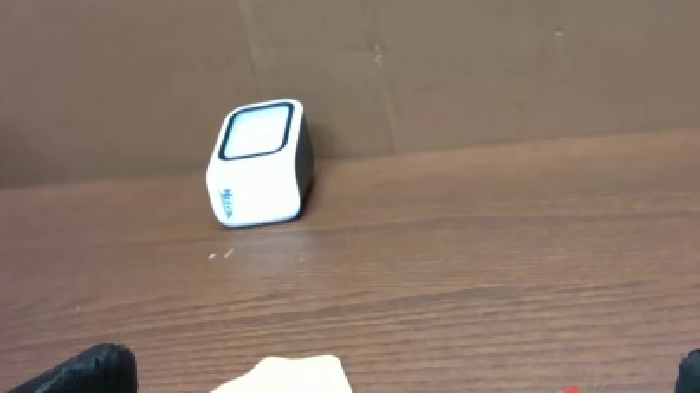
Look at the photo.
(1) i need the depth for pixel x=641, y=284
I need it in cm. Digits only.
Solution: 36.7
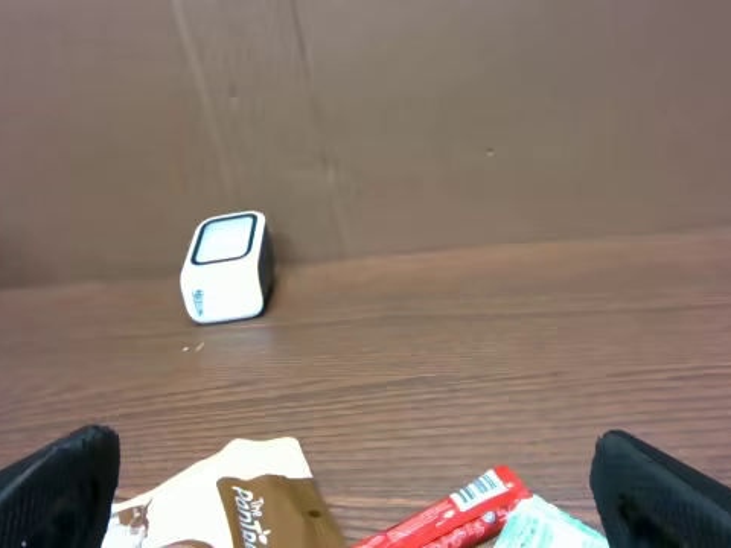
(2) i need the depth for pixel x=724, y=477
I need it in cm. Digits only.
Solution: 28.4
